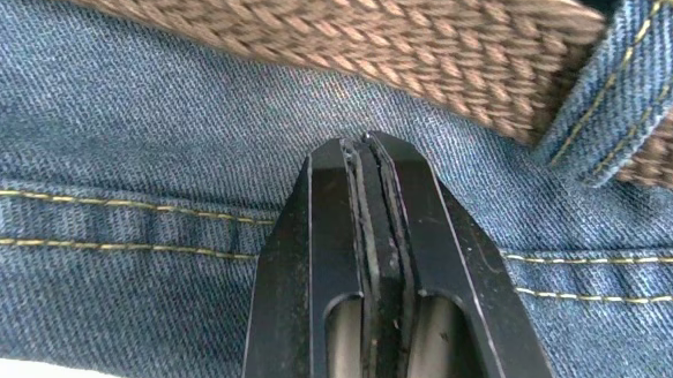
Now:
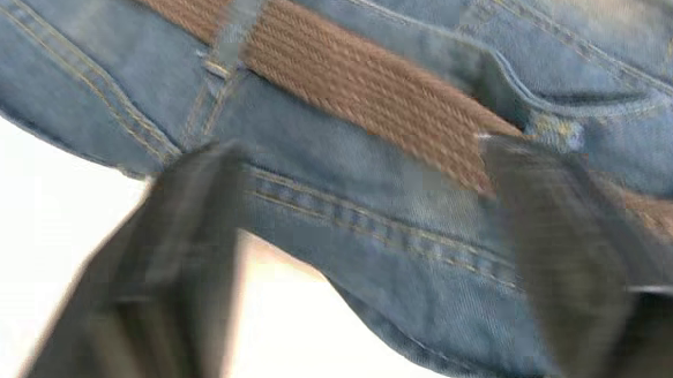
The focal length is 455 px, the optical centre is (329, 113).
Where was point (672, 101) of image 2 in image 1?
out of view
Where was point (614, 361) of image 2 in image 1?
on the gripper
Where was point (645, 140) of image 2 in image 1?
out of view
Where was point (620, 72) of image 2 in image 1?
out of view
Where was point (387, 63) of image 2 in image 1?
out of view
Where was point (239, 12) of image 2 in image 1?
out of view
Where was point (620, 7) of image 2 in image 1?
out of view
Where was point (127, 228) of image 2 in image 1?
on the gripper
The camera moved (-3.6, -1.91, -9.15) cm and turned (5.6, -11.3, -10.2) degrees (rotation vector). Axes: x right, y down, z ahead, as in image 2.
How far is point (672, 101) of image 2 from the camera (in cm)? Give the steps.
Match in image 1: out of view, so can't triangulate
Estimated depth ≈ 13.7 cm
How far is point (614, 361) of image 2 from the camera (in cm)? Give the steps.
Match in image 1: it moves with the camera, so can't triangulate
Estimated depth ≈ 6.1 cm
